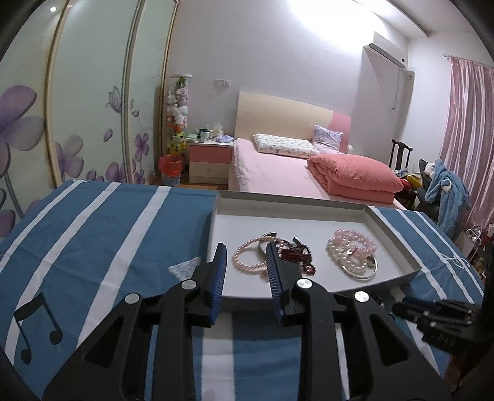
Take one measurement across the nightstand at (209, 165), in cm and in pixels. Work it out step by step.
Real span ≈ 45.8 cm
Endpoints: (209, 183), (211, 140)
Span in the image = √((211 - 209)² + (183 - 140)²) = 43 px
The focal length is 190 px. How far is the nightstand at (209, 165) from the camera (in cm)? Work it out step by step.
Depth = focal length × real span / span in the image = 190 × 45.8 / 43 = 202.4 cm
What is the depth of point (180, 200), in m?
0.346
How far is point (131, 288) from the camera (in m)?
0.170
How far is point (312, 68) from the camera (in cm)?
180.2
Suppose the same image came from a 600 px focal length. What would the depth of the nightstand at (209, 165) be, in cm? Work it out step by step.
Depth = focal length × real span / span in the image = 600 × 45.8 / 43 = 639.1 cm
